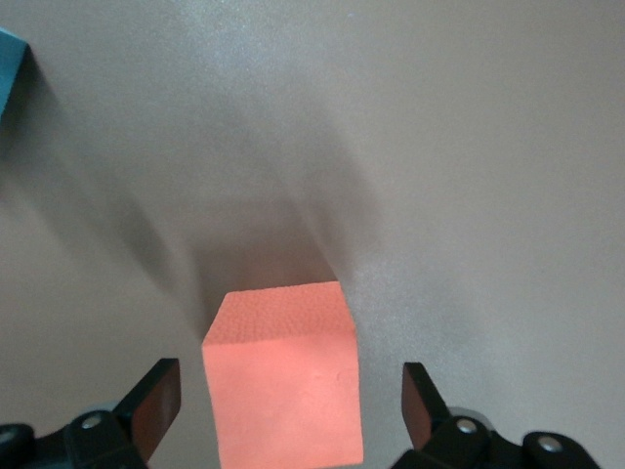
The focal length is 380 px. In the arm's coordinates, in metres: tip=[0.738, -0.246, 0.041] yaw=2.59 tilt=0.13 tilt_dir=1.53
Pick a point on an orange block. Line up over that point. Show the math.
Orange block: pixel (283, 381)
Going straight down, the gripper lands at: (291, 382)
Gap right in the picture ~ -0.003 m
Gap up in the picture ~ 0.011 m
Picture right, in the arm's axes = (cos(yaw), sin(yaw)) = (cos(2.59), sin(2.59)) = (-0.852, 0.524)
Picture up, in the arm's axes = (-sin(yaw), cos(yaw)) = (-0.524, -0.852)
Move = gap right * picture right + gap up * picture up = -0.003 * (-0.852, 0.524) + 0.011 * (-0.524, -0.852) = (-0.003, -0.011) m
Goal = tip + move = (0.738, -0.246) + (-0.003, -0.011) = (0.735, -0.257) m
Distance to move = sqrt((-0.003)**2 + (-0.011)**2) = 0.011 m
Already lined up (within 0.02 m)? 0.011 < 0.02, so yes
